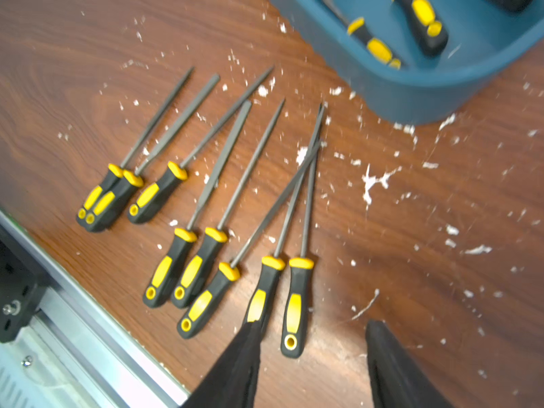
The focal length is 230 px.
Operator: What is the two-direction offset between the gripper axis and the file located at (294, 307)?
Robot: 0.8 cm left, 4.1 cm down
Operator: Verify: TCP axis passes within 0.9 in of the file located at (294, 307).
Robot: No
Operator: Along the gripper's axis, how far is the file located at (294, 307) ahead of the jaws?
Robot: 4.9 cm
